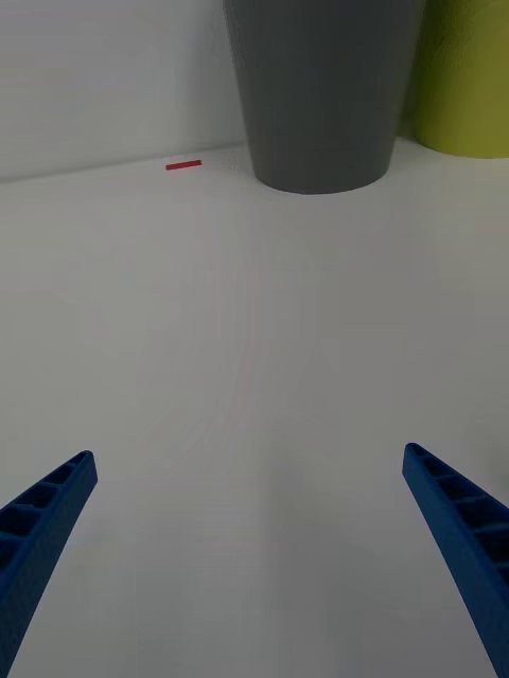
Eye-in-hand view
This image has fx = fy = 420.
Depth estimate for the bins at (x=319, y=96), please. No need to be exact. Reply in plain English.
Maybe 37cm.

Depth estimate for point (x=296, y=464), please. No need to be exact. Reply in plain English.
Maybe 20cm.

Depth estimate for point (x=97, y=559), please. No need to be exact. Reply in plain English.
Maybe 18cm.

